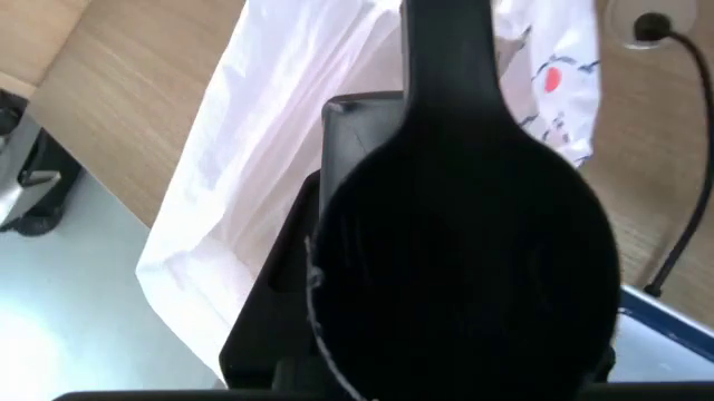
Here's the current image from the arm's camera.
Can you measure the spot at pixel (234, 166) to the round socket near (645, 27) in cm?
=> 33.0 cm
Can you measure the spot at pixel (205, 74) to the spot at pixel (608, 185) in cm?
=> 42.2 cm
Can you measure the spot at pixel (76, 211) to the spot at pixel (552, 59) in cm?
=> 171.5 cm
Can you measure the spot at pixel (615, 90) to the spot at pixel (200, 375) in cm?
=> 125.2 cm
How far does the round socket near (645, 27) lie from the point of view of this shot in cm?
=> 27.8 cm
